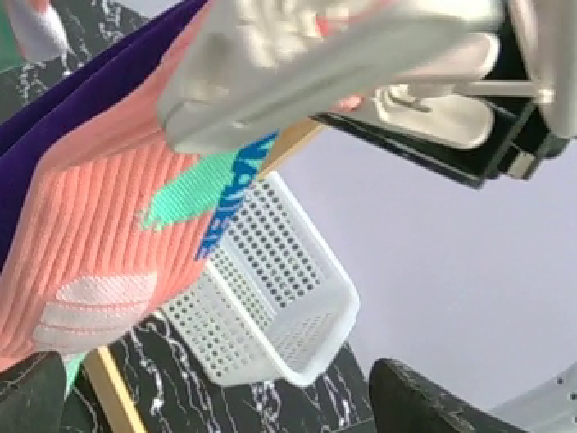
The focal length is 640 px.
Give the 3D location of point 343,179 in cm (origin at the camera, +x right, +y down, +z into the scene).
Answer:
(8.7, -5.8, 106.7)

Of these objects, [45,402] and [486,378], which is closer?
[45,402]

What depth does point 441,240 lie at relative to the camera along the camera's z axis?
0.978 metres

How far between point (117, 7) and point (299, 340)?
591 mm

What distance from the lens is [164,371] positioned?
608 mm

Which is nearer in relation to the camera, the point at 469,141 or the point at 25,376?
the point at 25,376

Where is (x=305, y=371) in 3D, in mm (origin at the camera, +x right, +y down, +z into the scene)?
(16, 150, 610)

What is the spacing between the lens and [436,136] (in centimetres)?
21.6

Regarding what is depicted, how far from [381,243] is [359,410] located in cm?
27.1

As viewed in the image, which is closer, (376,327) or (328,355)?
(328,355)

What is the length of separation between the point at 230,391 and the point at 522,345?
0.451 m

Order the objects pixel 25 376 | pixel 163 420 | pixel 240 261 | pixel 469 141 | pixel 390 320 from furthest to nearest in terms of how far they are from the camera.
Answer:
pixel 390 320 → pixel 240 261 → pixel 163 420 → pixel 469 141 → pixel 25 376

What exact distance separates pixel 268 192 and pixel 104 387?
36.4 cm

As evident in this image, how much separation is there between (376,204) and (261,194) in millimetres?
279

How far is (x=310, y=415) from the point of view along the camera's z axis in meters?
0.772

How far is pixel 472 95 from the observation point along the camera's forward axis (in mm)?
214

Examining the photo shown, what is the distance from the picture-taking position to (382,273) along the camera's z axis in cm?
101.3

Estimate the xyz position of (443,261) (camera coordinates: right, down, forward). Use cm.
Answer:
(22.8, 6.9, 97.2)

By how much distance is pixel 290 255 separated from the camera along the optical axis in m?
0.814

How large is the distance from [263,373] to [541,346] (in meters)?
0.466

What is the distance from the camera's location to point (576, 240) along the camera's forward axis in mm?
892

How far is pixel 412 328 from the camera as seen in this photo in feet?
3.212

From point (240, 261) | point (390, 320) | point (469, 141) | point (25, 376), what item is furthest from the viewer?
point (390, 320)
